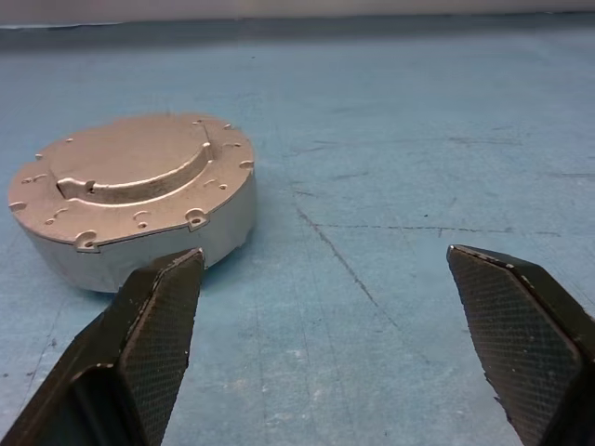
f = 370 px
(1) Any idea how far the closed housing located at x=135, y=199 is from the surface at x=438, y=420?
Solution: 128 millimeters.
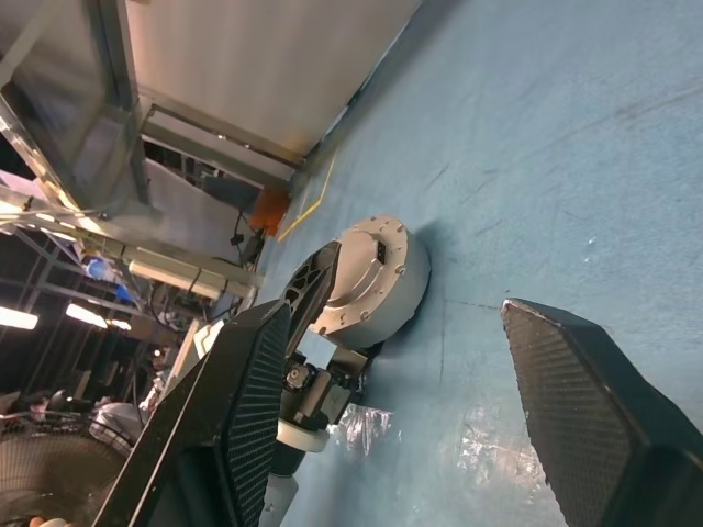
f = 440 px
(2) Any idea how far the housing located at x=367, y=275 is from the surface at x=459, y=103?
Solution: 177 millimeters.
